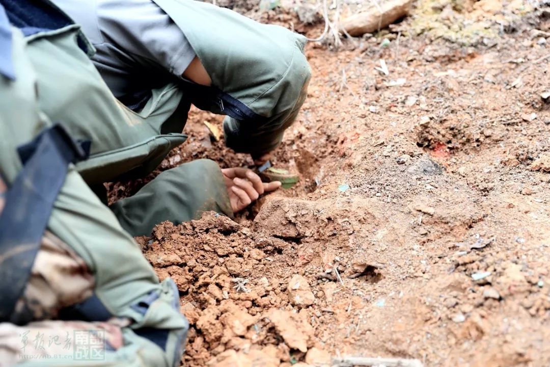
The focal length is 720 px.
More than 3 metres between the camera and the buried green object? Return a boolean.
False

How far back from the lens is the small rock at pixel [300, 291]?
1.02 metres.

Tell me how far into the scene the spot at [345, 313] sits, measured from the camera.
0.98 metres.

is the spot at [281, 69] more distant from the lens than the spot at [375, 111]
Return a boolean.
False

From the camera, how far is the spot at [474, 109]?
1.31 metres.

